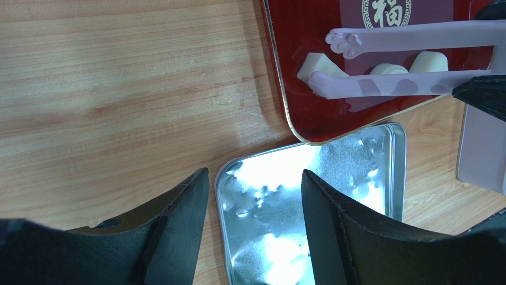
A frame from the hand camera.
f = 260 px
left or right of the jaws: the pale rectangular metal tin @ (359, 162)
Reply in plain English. With the gripper as reference, the pale rectangular metal tin @ (359, 162) sits to the right.
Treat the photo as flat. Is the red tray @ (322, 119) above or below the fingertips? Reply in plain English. The red tray @ (322, 119) appears above the fingertips in the photo.
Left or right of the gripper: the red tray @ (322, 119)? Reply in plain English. To bring the tool in line with the red tray @ (322, 119), nudge it right.
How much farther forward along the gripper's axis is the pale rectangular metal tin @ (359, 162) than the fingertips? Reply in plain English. The pale rectangular metal tin @ (359, 162) lies ahead of the gripper tips, along the gripper axis, by 59 mm.
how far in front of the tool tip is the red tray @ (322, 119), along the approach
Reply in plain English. The approach depth from the fingertips to the red tray @ (322, 119) is about 69 mm.
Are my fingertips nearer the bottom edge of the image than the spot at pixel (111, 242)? No.
